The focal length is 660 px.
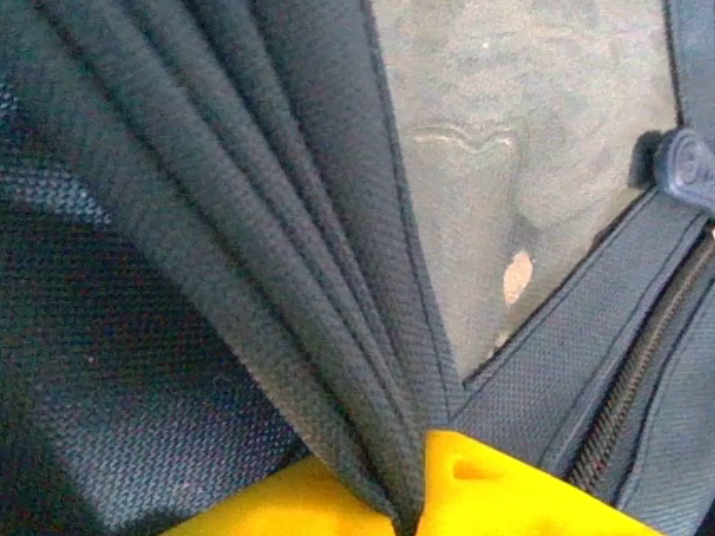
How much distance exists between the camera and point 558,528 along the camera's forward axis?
0.221 feet

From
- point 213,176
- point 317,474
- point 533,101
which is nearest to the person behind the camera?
point 213,176

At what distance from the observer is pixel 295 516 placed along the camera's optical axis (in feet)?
0.236

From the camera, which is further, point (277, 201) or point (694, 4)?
point (694, 4)

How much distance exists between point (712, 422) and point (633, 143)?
64 mm

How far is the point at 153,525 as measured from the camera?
84 millimetres

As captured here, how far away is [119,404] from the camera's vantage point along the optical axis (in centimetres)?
7.8

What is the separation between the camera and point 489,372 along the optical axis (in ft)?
0.371

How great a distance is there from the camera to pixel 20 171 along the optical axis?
0.223 feet

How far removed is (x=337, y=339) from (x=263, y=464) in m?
0.035

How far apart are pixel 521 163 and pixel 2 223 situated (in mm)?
80

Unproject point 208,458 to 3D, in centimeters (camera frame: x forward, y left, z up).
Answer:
(8.7, 1.9, -2.4)

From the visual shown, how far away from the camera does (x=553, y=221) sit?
0.394 ft

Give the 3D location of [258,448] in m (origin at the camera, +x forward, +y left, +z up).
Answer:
(0.090, 0.013, -0.024)

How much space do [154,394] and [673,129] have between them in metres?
0.113

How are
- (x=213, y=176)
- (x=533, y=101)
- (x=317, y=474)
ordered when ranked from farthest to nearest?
(x=533, y=101) > (x=317, y=474) > (x=213, y=176)

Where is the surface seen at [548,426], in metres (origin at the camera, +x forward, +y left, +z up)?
(0.121, -0.035, -0.029)

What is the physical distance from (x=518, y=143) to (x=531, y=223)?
0.015 m

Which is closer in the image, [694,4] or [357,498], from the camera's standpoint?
[357,498]

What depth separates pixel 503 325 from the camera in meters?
0.117

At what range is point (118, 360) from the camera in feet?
0.254

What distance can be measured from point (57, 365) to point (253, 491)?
0.084 ft

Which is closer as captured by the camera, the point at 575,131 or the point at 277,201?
the point at 277,201
